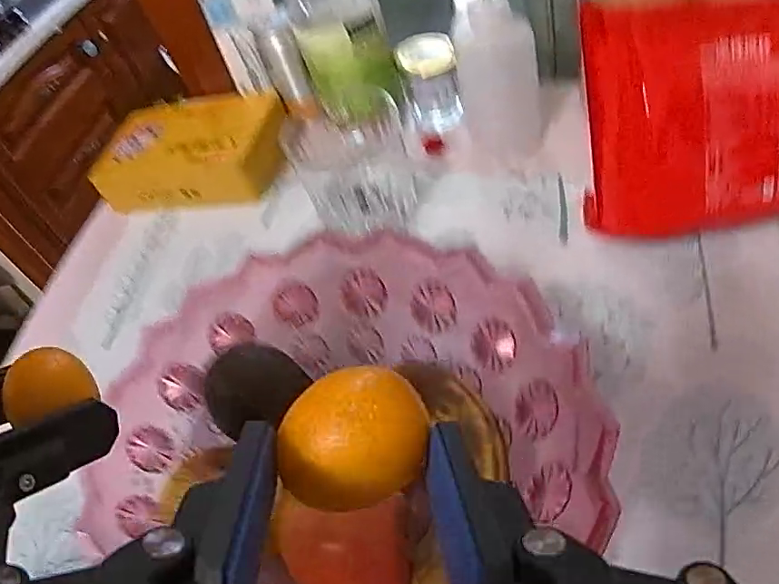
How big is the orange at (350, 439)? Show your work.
True size: about 3.2 cm
Opposite edges: (277, 439), (427, 439)
Size in the image = 427 - 277 = 150 px
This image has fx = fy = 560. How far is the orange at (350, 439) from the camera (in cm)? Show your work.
Depth = focal length * true size / size in the image = 560 * 3.2 / 150 = 11.9 cm
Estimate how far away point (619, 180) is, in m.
0.313
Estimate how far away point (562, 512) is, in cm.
21.7
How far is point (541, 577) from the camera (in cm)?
6.8
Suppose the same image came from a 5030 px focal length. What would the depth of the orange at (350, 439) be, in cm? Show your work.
Depth = focal length * true size / size in the image = 5030 * 3.2 / 150 = 107.3 cm
